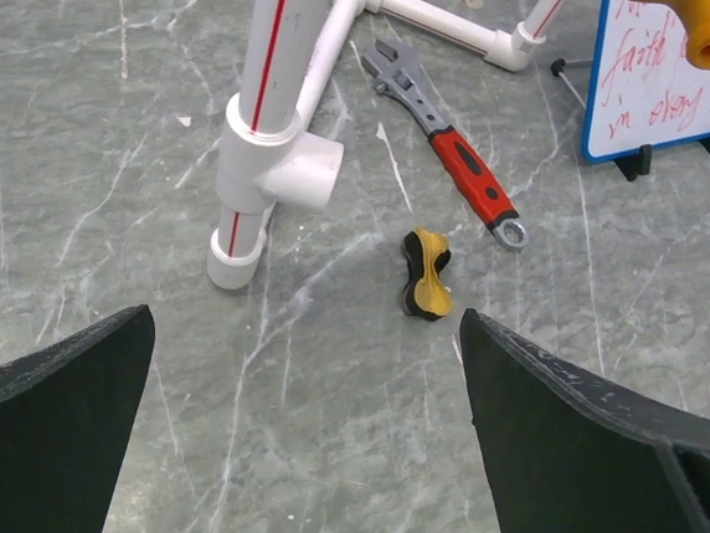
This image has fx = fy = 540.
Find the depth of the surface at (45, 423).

91 mm

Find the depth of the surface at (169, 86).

454 mm

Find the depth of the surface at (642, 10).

496 mm

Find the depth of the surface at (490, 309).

445 mm

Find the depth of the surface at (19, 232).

358 mm

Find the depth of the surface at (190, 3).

508 mm

